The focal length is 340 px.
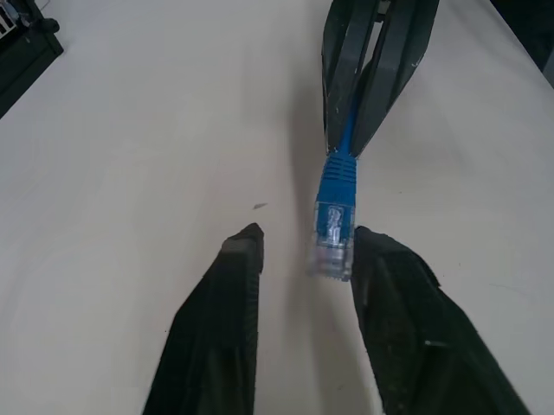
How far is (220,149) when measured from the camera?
0.18 metres

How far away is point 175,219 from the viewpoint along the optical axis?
0.16 metres

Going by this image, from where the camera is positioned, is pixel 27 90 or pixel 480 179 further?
pixel 27 90

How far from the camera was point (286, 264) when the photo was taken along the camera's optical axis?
0.14 metres

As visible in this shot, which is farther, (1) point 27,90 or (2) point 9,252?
(1) point 27,90

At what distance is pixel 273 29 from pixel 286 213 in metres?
0.16

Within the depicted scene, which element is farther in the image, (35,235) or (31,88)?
(31,88)

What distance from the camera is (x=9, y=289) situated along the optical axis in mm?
148

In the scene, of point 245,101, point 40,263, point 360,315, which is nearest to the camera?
point 360,315

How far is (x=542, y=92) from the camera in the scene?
0.19m

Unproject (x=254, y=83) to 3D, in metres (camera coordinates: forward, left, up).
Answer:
(0.215, 0.014, 0.080)

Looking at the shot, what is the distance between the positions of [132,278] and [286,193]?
0.259 ft

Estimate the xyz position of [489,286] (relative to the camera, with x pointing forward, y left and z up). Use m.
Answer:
(0.130, -0.082, -0.030)

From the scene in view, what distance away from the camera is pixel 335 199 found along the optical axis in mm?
105

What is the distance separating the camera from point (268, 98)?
0.672ft

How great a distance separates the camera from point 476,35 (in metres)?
0.23

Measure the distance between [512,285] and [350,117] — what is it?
0.09m

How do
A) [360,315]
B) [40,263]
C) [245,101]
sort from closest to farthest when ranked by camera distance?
[360,315]
[40,263]
[245,101]

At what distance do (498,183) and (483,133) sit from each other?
33mm

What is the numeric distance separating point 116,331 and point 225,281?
83 mm

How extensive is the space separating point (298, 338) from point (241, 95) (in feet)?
0.49

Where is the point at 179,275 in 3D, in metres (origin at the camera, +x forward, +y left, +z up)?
(0.144, 0.041, -0.028)

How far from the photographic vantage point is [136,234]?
158mm
